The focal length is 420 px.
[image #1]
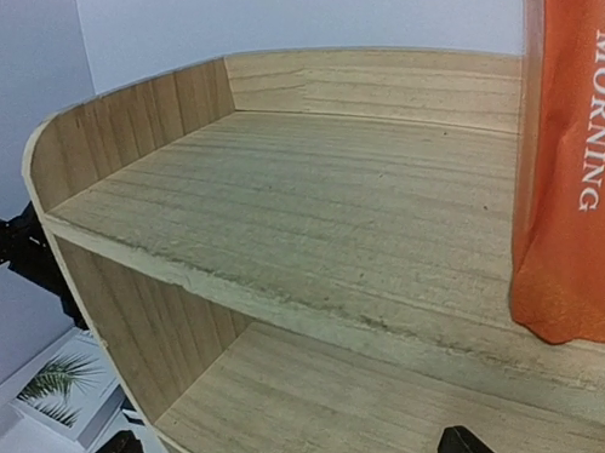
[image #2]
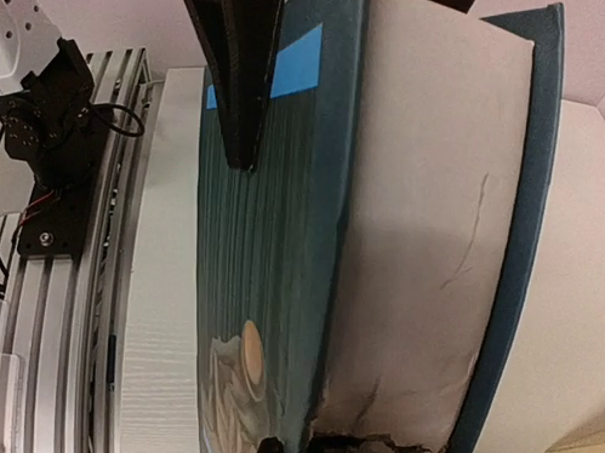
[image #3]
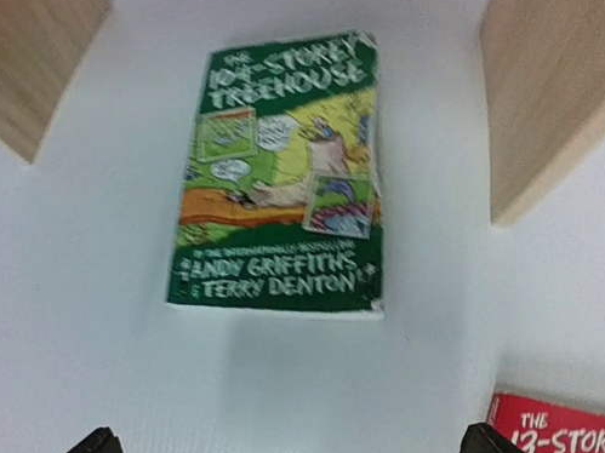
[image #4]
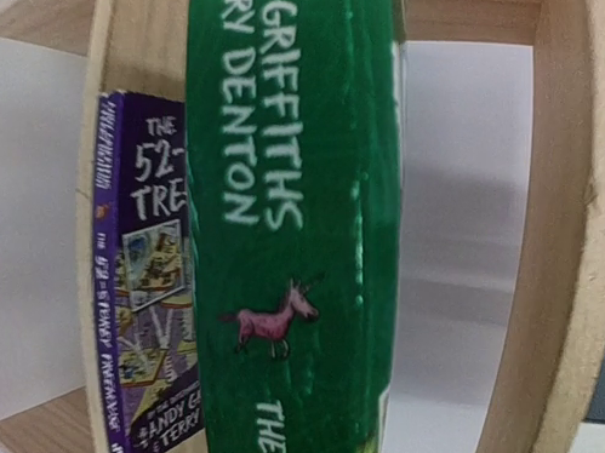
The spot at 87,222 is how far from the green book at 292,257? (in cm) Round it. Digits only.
17

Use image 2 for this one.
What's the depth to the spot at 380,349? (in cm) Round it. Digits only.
7

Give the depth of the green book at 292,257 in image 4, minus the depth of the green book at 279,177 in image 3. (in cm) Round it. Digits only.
-21

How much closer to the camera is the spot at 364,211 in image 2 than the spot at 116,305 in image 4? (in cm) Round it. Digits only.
11

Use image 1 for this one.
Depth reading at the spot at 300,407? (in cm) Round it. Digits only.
33

